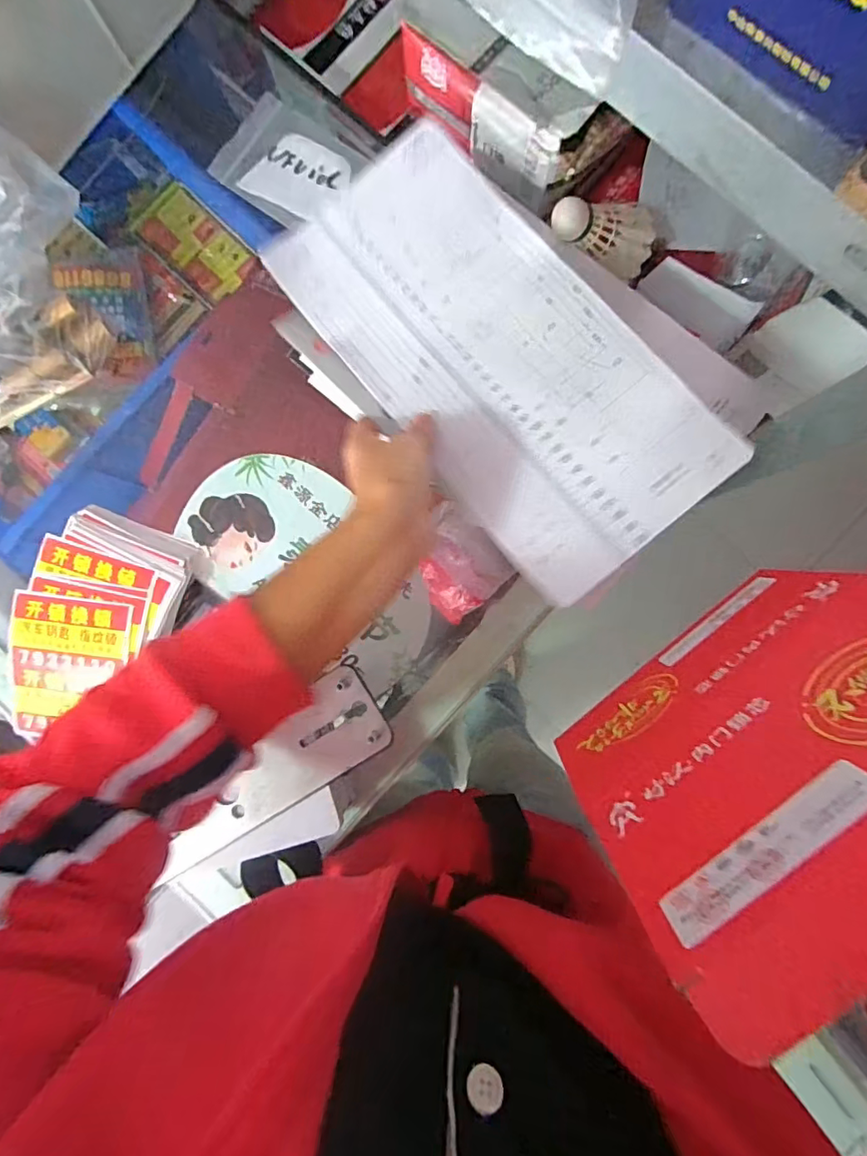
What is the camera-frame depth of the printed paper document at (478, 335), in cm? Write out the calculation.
Opposite edges: (366, 165), (669, 527)
True size across the line of sight ≈ 32.0 cm
Apparent size = √((669 − 366)² + (527 − 165)²) = 472 px
Focal length ≈ 540 px
Distance = focal length × true size ÷ apparent size = 540 × 32.0 ÷ 472 = 36.6 cm
